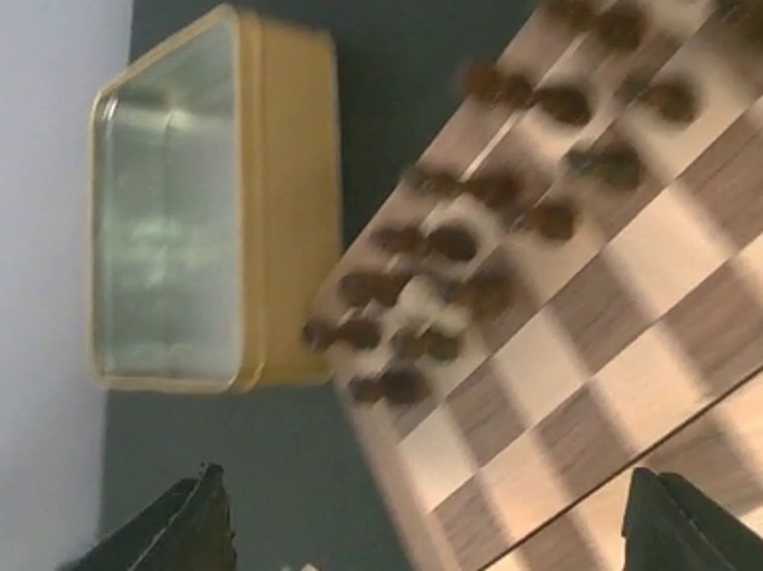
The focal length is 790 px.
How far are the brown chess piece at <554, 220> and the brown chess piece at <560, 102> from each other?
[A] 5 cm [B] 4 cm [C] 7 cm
[B] 4 cm

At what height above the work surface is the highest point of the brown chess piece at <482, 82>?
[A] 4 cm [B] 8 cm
[B] 8 cm

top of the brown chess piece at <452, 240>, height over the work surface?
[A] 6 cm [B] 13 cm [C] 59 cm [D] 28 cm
[A] 6 cm

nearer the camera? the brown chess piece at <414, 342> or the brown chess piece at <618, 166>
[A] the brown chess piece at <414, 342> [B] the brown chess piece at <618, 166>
[B] the brown chess piece at <618, 166>

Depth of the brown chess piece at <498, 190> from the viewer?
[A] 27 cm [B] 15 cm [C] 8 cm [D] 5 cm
[A] 27 cm

